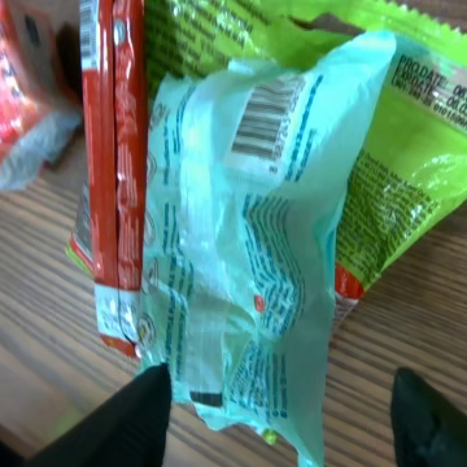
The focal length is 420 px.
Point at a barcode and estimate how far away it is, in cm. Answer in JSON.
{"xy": [265, 121], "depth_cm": 10.4}
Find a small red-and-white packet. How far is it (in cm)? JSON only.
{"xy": [5, 103], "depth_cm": 16.3}
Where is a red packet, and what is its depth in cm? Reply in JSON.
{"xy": [112, 18], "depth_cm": 14.8}
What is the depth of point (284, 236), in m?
0.11
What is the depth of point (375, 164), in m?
0.13
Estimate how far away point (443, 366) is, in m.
0.16
